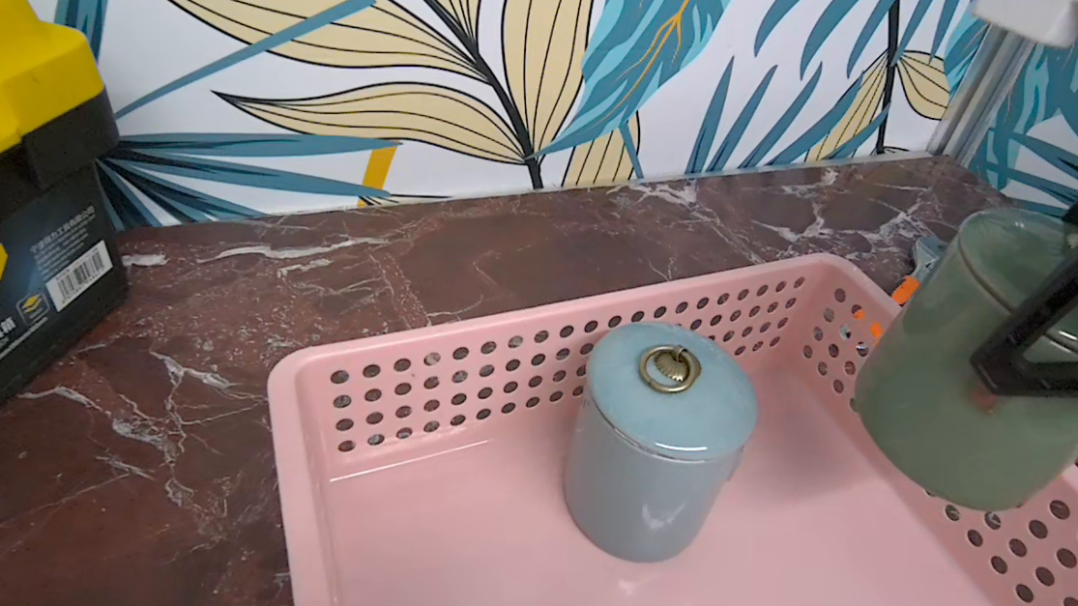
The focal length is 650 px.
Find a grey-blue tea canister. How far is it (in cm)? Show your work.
Pixel: (668, 415)
Edges: (580, 411), (728, 477)
Size in pixels = √((728 - 580)² + (477 - 411)²) = 162 px
Physical size ≈ 7.1 cm
Distance = focal length × physical size / size in pixels = 650 × 7.1 / 162 = 28.5 cm
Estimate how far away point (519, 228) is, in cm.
53.5
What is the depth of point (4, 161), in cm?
30.2
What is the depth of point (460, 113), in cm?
54.7
